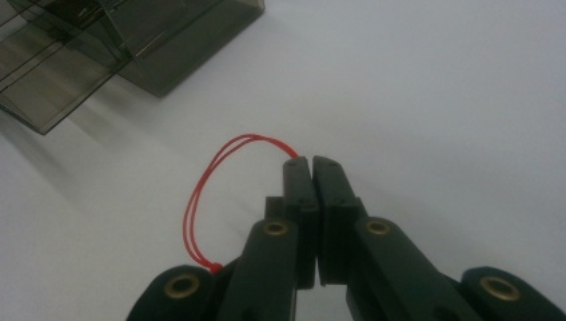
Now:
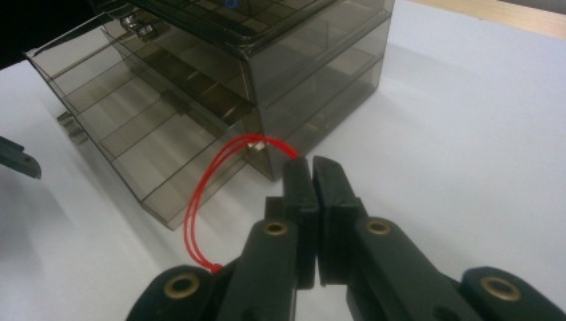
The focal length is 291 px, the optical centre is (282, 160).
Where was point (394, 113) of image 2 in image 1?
[278, 28]
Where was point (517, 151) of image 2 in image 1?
[380, 46]
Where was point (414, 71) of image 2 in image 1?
out of view
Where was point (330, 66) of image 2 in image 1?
out of view
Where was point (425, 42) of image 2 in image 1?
out of view
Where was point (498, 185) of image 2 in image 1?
[359, 74]
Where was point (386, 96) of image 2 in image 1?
[276, 17]
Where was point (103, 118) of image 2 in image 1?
out of view
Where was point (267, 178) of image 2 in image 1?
[152, 94]
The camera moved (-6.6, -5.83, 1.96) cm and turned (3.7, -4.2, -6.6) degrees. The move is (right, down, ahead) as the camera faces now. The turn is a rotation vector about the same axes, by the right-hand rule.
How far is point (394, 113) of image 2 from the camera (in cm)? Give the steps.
Same point in image 1: (278, 28)
Lens distortion: small
Without the rotation = (278, 28) rotated by (-3.7, 4.2, 6.6) degrees = (313, 51)
Disparity in x = 313 - 394 = -81 px
Pixels from centre = 313 - 282 = 31 px
Depth = (focal length · move right - pixels from centre · move ahead) / disparity = (291 · (-6.6) - 31 · 1.96) / (-81) = (-1920.6 - 60.76) / (-81) = -1981.36 / (-81) = 24.5 cm
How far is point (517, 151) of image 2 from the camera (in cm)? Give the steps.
Same point in image 1: (380, 46)
Lens distortion: small
Without the rotation = (380, 46) rotated by (-3.7, 4.2, 6.6) degrees = (414, 77)
Disparity in x = 414 - 517 = -103 px
Pixels from centre = 414 - 282 = 132 px
Depth = (focal length · move right - pixels from centre · move ahead) / disparity = (291 · (-6.6) - 132 · 1.96) / (-103) = (-1920.6 - 258.72) / (-103) = -2179.32 / (-103) = 21.2 cm
